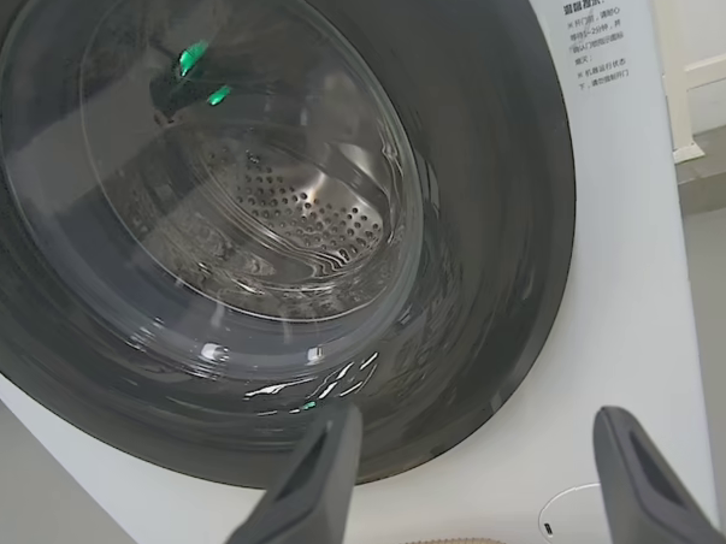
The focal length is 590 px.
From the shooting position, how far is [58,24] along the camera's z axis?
0.39m

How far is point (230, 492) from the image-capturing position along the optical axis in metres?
0.54

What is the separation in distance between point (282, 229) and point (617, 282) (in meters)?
0.24

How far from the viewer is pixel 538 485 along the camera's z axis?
0.47 metres

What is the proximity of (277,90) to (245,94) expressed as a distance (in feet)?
0.08

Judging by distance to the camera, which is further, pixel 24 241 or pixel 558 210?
pixel 24 241

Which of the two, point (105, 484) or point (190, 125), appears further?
point (105, 484)

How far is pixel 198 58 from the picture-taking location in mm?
397

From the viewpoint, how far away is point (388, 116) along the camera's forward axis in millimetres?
354

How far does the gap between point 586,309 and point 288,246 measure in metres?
0.22

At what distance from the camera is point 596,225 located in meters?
0.35

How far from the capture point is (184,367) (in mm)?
479

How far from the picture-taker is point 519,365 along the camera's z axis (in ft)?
1.22

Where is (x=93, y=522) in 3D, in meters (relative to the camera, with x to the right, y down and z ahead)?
(-0.395, 0.371, 0.914)

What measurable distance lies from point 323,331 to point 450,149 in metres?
0.19

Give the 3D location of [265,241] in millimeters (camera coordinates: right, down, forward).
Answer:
(-71, -22, 467)

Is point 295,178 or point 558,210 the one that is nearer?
point 558,210

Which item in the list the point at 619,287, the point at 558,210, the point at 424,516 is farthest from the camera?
the point at 424,516

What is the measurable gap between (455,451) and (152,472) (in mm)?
270

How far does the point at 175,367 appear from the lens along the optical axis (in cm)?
47.8

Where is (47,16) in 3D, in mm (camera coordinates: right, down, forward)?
(-178, -145, 379)

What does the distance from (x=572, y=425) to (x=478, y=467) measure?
8.8cm

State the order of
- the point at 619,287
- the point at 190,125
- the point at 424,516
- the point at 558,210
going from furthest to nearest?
the point at 424,516
the point at 190,125
the point at 619,287
the point at 558,210
